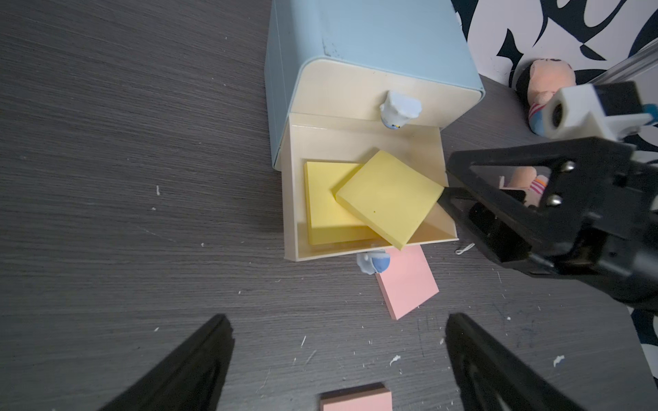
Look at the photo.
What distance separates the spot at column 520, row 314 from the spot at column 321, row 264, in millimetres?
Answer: Around 337 mm.
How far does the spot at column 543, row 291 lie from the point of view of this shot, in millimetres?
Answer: Around 399 mm.
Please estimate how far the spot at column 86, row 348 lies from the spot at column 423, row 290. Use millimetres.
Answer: Around 330 mm.
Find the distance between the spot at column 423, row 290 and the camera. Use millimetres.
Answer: Around 298 mm.
